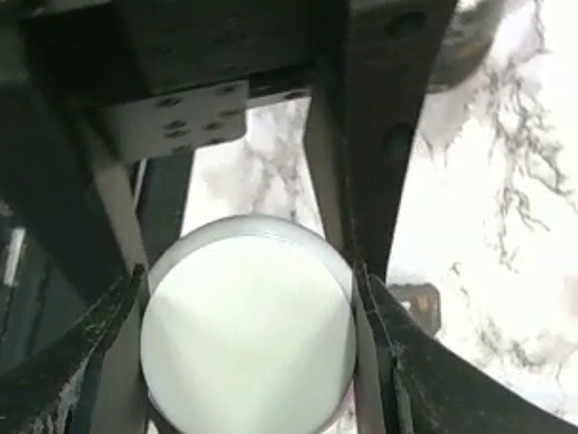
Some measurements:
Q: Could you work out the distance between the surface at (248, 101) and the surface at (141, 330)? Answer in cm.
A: 8.3 cm
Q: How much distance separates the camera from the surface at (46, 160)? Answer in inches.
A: 5.6 in
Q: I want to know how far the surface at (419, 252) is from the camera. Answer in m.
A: 0.439 m
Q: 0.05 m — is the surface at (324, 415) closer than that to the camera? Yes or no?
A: no
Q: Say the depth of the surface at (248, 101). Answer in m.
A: 0.198 m
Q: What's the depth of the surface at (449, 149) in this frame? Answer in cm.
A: 45.6 cm
